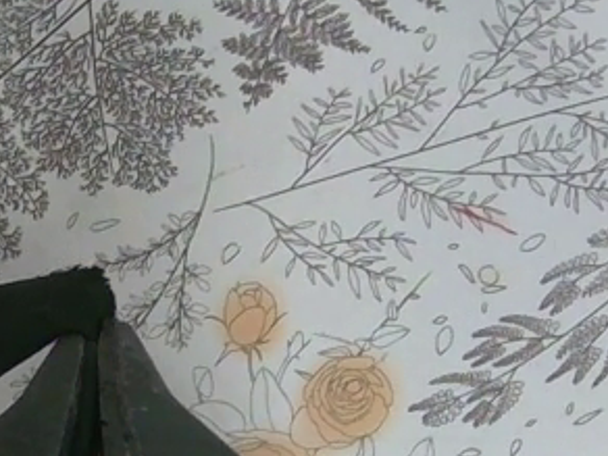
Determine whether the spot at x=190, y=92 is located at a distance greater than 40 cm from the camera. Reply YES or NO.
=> NO
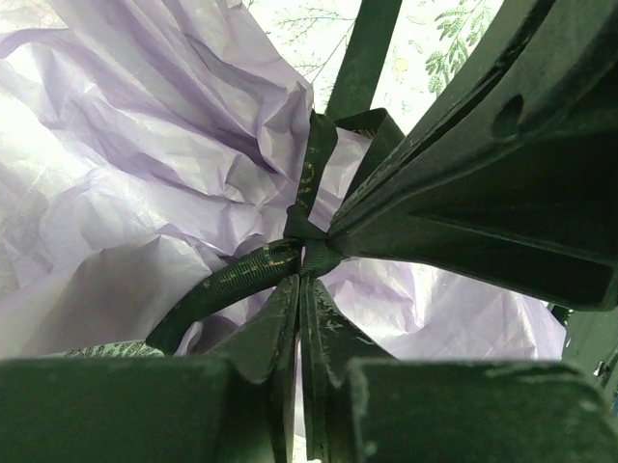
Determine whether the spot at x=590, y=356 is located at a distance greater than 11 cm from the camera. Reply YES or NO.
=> YES
